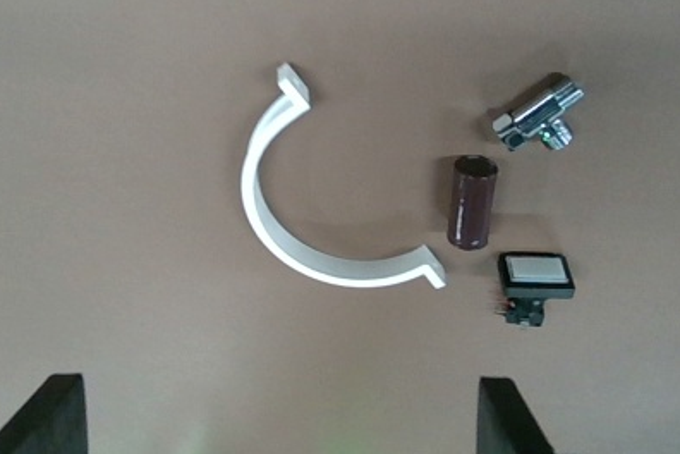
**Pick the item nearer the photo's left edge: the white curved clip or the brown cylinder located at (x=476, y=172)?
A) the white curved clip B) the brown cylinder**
A) the white curved clip

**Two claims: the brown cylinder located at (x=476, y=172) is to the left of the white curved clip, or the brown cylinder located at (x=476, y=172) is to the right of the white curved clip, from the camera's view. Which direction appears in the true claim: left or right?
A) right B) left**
A) right

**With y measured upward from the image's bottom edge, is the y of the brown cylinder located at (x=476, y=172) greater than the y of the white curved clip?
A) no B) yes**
B) yes

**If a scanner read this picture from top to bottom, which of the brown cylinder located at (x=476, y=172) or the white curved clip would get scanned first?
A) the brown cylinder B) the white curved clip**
A) the brown cylinder

